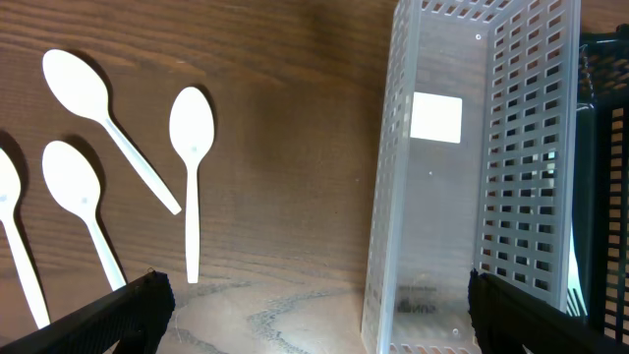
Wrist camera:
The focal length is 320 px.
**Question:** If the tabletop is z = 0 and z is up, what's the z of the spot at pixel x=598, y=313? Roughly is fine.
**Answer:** It's 17 mm up.

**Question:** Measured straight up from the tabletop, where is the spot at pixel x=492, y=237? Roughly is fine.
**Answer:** Its height is 23 mm.

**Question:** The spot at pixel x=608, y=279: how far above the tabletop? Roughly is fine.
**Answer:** It's 22 mm up.

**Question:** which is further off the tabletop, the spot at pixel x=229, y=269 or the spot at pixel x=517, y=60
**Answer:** It's the spot at pixel x=517, y=60.

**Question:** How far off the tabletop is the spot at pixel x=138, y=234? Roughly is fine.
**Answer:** It's 0 mm up.

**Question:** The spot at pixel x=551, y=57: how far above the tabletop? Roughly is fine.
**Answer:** It's 71 mm up.

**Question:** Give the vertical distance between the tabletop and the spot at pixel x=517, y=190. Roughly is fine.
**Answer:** It's 48 mm up.

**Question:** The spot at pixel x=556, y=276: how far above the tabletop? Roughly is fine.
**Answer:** Its height is 93 mm.

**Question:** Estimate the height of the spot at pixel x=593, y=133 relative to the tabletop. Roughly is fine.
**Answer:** It's 17 mm up.

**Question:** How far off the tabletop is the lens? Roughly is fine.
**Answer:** The camera is at 294 mm.

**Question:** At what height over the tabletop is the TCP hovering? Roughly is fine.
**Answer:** I'd estimate 197 mm.

